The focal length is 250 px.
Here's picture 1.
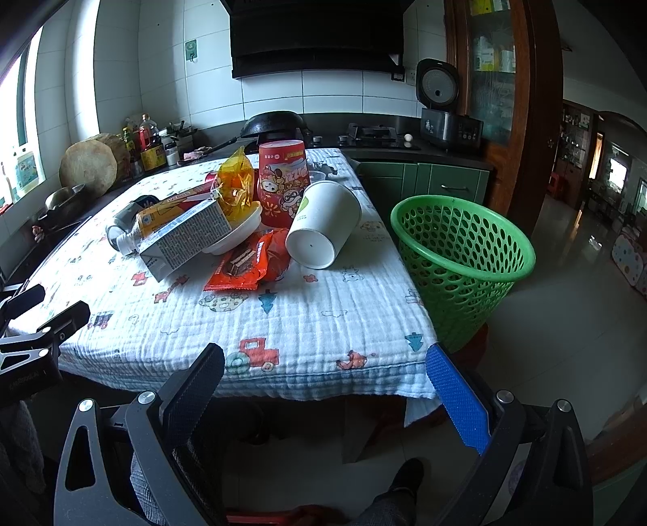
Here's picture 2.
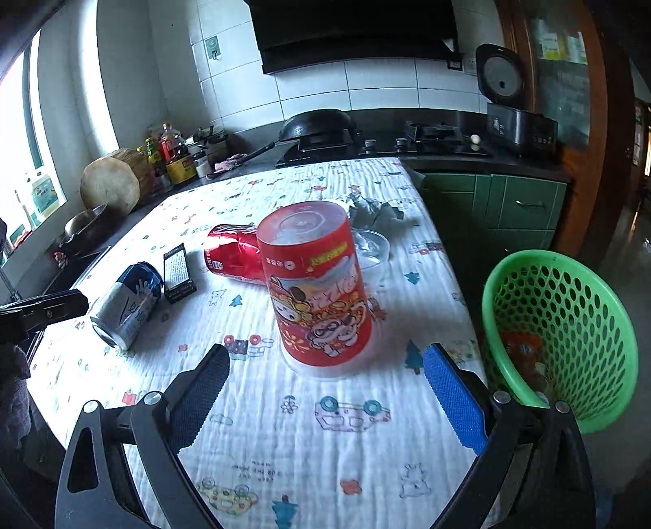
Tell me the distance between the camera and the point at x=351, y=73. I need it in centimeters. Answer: 85.5
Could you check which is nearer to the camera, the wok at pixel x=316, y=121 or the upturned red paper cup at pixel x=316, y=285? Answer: upturned red paper cup
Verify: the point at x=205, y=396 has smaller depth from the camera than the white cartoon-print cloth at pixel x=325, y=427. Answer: yep
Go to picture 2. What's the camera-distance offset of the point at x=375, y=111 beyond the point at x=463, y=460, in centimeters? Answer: 84.7
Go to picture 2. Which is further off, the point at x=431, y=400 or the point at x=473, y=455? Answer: point at x=431, y=400
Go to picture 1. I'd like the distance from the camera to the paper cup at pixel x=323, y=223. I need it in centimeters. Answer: 23.5
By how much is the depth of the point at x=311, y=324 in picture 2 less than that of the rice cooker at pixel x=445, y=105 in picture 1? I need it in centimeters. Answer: 83.7
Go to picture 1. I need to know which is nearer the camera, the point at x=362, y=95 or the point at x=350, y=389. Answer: point at x=350, y=389
